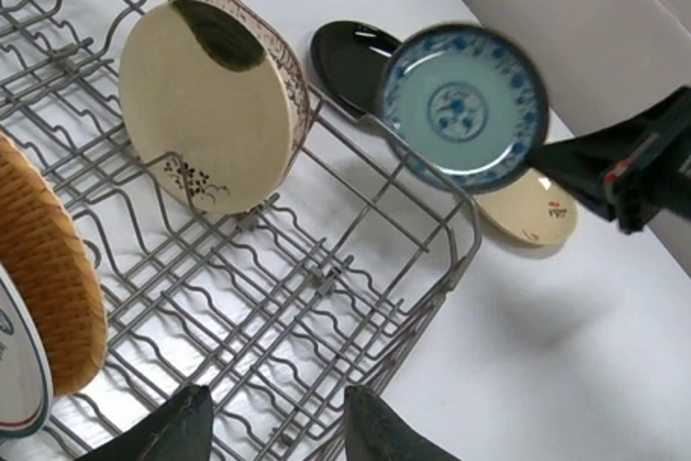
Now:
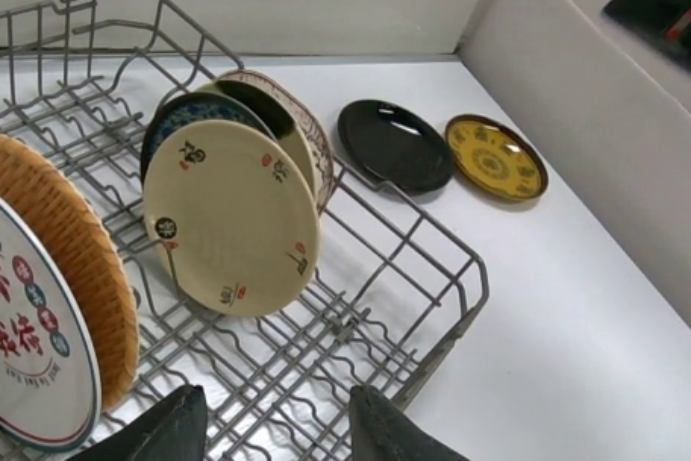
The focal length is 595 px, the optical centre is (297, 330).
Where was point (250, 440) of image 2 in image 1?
[228, 407]
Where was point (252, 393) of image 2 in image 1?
[228, 356]
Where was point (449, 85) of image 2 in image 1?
[429, 1]
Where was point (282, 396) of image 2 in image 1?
[261, 357]
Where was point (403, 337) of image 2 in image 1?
[389, 286]
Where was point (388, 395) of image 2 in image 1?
[374, 352]
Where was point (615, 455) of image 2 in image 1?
[607, 401]
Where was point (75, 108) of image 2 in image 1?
[13, 34]
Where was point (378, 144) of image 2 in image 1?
[356, 72]
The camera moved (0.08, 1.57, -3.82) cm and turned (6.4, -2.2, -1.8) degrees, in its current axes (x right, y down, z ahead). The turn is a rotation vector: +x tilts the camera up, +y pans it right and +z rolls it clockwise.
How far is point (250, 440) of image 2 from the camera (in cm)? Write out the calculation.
Same point in image 1: (228, 407)
Lens distortion: small
Corrected for the turn = (228, 407) rotated by (-6.4, 2.2, 1.8) degrees = (246, 474)
Shift in y = 474 − 440 = 34 px
Pixels from centre = 474 − 330 = 144 px
Depth = (focal length × move down − pixels from centre × move ahead) ÷ shift = (595 × 1.57 − 144 × (-3.82)) ÷ 34 = (934.15 − (-550.08)) ÷ 34 = 1484.23 ÷ 34 = 43.7 cm
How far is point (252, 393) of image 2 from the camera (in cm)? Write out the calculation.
Same point in image 1: (228, 356)
Lens distortion: small
Corrected for the turn = (228, 356) rotated by (-6.4, 2.2, 1.8) degrees = (249, 421)
Shift in y = 421 − 393 = 28 px
Pixels from centre = 421 − 330 = 91 px
Depth = (focal length × move down − pixels from centre × move ahead) ÷ shift = (595 × 1.57 − 91 × (-3.82)) ÷ 28 = (934.15 − (-347.62)) ÷ 28 = 1281.77 ÷ 28 = 45.8 cm
